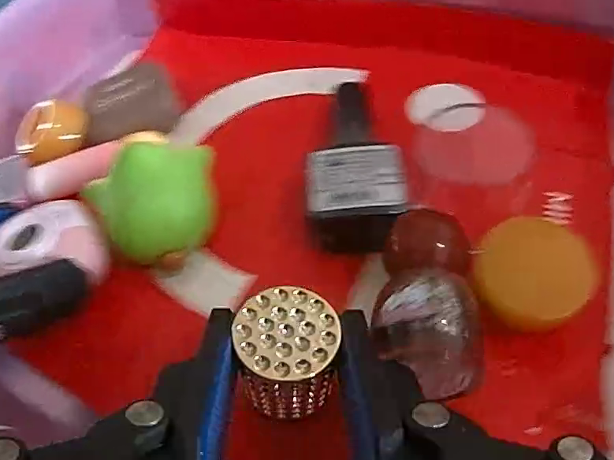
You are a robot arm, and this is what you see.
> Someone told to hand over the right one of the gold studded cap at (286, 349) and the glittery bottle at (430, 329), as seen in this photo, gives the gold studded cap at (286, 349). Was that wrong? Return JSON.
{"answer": "yes"}
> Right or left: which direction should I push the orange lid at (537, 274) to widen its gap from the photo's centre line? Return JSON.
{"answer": "right"}
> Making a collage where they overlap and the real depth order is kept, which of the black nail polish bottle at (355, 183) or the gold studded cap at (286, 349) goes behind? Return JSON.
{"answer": "the black nail polish bottle"}
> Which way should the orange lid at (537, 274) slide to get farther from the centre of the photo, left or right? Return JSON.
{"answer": "right"}
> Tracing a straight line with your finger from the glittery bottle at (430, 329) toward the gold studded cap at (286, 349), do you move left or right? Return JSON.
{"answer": "left"}
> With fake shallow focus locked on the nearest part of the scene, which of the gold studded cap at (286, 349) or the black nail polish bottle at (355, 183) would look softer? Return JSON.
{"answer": "the black nail polish bottle"}
